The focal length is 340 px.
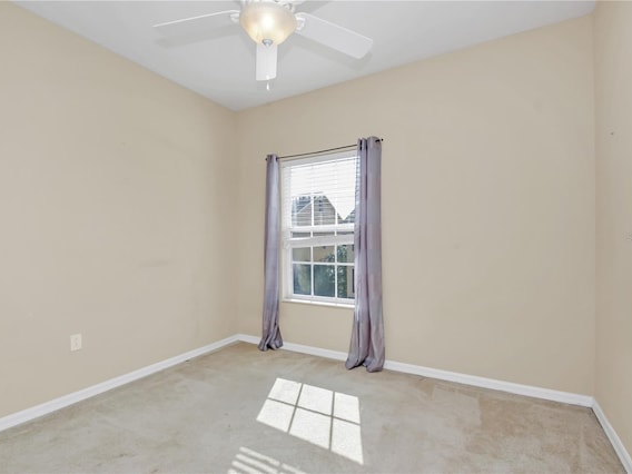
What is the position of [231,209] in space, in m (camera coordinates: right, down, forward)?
(-0.99, -0.32, 4.00)

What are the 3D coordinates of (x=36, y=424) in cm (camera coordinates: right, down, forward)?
(-178, 119, 215)

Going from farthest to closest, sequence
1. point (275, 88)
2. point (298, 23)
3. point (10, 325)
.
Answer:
point (275, 88) → point (10, 325) → point (298, 23)

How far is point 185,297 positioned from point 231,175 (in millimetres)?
1491

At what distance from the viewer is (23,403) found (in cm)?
220

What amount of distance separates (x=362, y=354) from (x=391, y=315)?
442 mm

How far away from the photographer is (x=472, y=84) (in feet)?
9.17

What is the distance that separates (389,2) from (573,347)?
2694 mm

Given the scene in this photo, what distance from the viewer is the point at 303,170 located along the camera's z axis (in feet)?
12.1

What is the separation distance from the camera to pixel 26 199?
2.24 metres

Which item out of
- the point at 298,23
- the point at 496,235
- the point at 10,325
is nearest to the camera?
the point at 298,23

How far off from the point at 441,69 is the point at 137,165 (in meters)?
2.73

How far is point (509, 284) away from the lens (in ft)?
8.70

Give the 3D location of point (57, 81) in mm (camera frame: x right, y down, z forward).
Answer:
(-1848, -1109, 2412)

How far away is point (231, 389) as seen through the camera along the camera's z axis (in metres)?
2.66

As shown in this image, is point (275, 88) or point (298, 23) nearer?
point (298, 23)

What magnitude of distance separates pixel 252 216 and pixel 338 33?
249cm

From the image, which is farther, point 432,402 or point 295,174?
point 295,174

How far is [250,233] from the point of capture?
399cm

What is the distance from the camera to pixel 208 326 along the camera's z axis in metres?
3.66

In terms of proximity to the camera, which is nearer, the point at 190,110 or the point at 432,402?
the point at 432,402

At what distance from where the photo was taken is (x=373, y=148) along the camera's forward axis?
3.12 metres

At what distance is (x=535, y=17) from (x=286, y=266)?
2986mm
